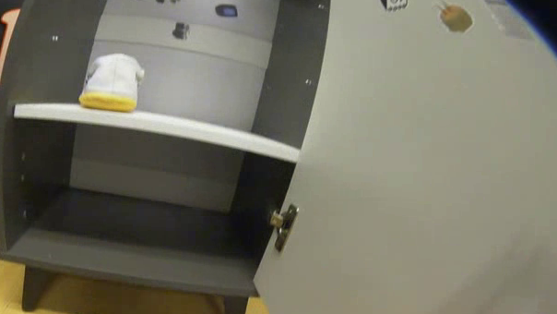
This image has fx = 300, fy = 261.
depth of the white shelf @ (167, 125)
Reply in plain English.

Looking through the camera, the white shelf @ (167, 125) is about 11.5 inches away.

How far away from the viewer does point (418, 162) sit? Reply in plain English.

Point (418, 162) sits 8.2 inches from the camera.

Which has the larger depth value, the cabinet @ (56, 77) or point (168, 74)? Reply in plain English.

Between point (168, 74) and the cabinet @ (56, 77), the one that lies farther from the camera is point (168, 74).

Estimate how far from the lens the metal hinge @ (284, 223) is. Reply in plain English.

The metal hinge @ (284, 223) is at a depth of 13.6 inches.

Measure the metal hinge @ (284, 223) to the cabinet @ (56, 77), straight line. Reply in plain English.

The real-world distance between the metal hinge @ (284, 223) and the cabinet @ (56, 77) is approximately 15.0 inches.

